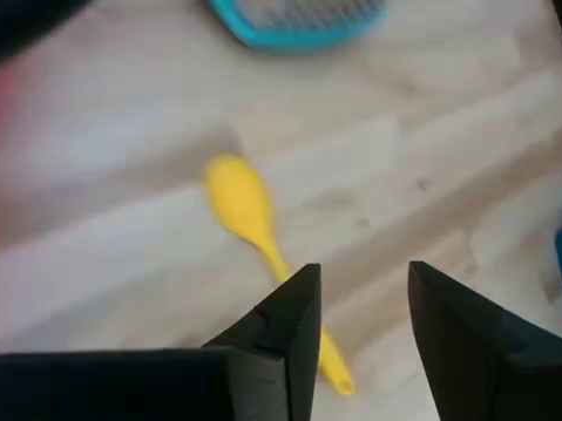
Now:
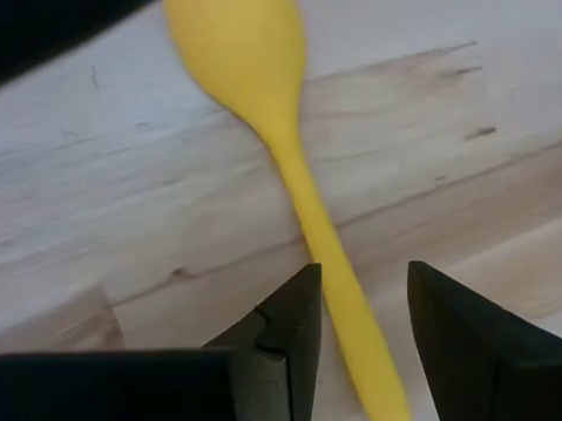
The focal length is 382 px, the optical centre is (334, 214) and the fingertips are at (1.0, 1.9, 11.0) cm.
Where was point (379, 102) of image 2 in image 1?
[310, 218]
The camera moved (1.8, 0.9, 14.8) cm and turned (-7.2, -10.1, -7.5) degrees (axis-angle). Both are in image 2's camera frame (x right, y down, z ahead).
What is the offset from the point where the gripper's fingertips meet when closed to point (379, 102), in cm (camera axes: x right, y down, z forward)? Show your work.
Match in image 1: (310, 218)
Lens distortion: small
Without the rotation = (310, 218) rotated by (7.2, 10.1, 7.5) degrees = (380, 171)
Parallax in y = 171 − 102 = 69 px
Pixels from centre = 171 − 214 = -43 px
Depth = (focal length × move down − pixels from centre × move ahead) / parallax = (382 × 0.9 − (-43) × 14.8) / 69 = (343.8 − (-636.4)) / 69 = 980.2 / 69 = 14.2 cm
Right of the camera = (x − centre x) × depth / focal length = (379 − 334) × 14.2 / 382 = 1.7 cm
Down from the camera = (y − centre y) × depth / focal length = (102 − 214) × 14.2 / 382 = -4.2 cm
From the fingertips = (right, down, depth) − fingertips = (1.7, -4.2, 14.2) − (1.0, 1.9, 11.0) = (0.7, -6.1, 3.2) cm
Between the fingers? no
